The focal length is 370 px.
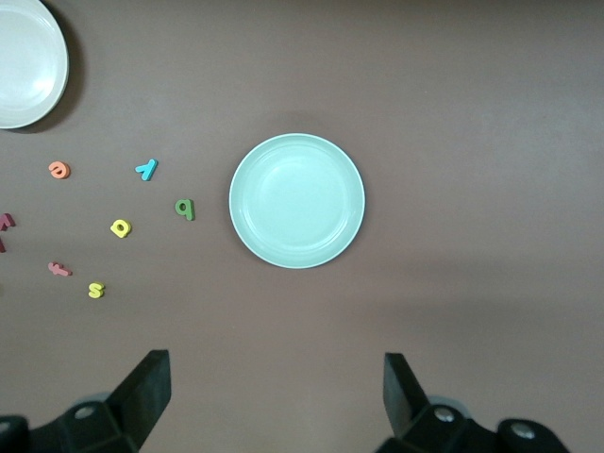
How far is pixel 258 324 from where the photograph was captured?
592mm

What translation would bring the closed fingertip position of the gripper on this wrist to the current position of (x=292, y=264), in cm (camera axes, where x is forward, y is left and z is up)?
(39.5, 0.8, 0.4)

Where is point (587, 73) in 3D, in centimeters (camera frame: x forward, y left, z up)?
(52.8, -41.3, 22.6)

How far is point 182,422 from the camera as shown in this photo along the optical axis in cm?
62.1

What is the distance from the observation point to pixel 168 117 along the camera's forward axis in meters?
0.548

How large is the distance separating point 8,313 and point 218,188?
16.21 inches

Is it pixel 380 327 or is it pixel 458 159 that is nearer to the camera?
pixel 458 159

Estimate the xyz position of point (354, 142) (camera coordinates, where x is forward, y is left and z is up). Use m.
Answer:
(0.549, -0.075, 0.129)

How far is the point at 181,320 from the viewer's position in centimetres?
59.4

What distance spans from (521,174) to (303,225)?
340mm

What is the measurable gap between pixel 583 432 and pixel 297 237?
0.581m

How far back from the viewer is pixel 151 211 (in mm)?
569

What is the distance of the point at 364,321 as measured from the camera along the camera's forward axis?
588mm

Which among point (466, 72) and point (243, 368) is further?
point (243, 368)

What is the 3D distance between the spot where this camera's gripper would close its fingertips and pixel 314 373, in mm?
475

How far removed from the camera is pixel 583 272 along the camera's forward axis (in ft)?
1.871

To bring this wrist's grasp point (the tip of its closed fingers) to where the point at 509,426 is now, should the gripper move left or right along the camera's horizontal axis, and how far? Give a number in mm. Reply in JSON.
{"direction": "right", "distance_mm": 67}

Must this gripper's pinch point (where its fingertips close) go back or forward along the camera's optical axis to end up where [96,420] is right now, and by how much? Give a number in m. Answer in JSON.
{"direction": "back", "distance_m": 0.062}

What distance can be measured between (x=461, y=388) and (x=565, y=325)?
19.5 centimetres

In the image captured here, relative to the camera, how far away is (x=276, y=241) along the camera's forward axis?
22.26 inches

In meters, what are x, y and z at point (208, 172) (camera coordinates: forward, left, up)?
(0.559, 0.147, 0.085)

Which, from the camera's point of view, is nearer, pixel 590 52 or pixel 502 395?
pixel 590 52

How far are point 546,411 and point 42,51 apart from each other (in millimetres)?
973

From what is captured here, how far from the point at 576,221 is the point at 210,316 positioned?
593mm

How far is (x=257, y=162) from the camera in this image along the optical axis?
0.545 m
